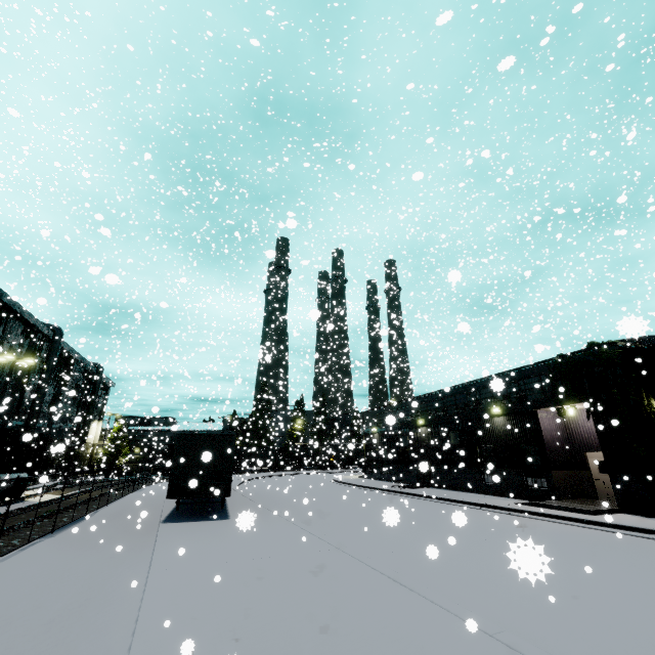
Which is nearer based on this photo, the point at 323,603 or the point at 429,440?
the point at 323,603

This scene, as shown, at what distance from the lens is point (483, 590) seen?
7391 mm

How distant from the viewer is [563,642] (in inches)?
209

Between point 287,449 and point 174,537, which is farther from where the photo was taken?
point 287,449

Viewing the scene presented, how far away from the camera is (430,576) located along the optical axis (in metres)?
8.23

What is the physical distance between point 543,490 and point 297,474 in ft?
135

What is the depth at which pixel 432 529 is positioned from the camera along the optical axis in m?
13.5

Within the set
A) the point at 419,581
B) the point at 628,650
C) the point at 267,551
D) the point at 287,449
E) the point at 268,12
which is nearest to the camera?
the point at 628,650

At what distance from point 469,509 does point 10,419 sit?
40.7 m

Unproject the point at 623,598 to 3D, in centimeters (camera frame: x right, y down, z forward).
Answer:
(629, 574, 695)

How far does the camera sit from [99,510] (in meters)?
18.2

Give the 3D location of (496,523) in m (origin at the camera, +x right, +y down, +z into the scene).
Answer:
(7.57, 8.76, 14.64)

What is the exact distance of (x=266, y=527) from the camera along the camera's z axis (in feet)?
41.8

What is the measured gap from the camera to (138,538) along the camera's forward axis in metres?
13.1

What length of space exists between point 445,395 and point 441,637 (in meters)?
24.6

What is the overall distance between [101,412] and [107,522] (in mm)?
52768

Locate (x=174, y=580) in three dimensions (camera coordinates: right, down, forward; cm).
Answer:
(-341, 565, 730)

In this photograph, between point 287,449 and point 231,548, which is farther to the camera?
point 287,449

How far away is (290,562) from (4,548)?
9.39 m

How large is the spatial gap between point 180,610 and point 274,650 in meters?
2.34

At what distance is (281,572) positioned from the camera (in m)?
7.77

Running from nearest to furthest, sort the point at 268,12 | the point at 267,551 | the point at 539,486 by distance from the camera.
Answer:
the point at 268,12 → the point at 267,551 → the point at 539,486

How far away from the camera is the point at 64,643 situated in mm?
5699
